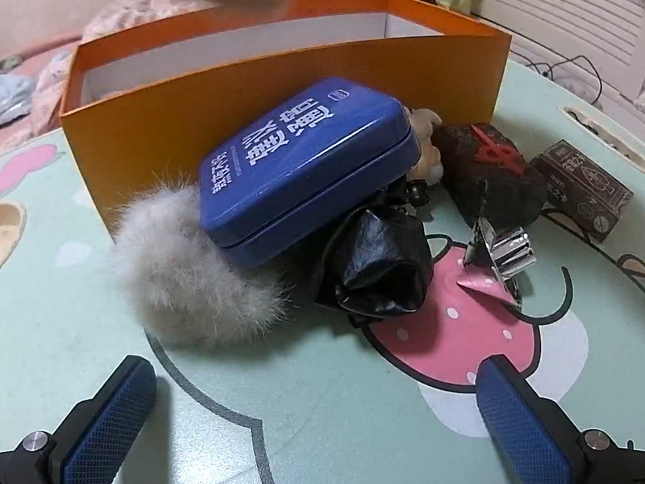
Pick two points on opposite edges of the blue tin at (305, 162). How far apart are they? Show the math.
Real span ≈ 6.2 cm
Edges: (202, 228), (401, 102)
Apparent span = √((401 - 202)² + (228 - 102)²) = 236 px
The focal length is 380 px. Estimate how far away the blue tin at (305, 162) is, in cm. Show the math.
Distance = focal length × real span / apparent span = 380 × 6.2 / 236 = 10.0 cm
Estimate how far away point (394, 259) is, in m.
0.10
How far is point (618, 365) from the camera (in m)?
0.10
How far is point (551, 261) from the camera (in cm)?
14.1
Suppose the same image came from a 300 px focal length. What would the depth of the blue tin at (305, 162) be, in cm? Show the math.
Distance = focal length × real span / apparent span = 300 × 6.2 / 236 = 7.9 cm
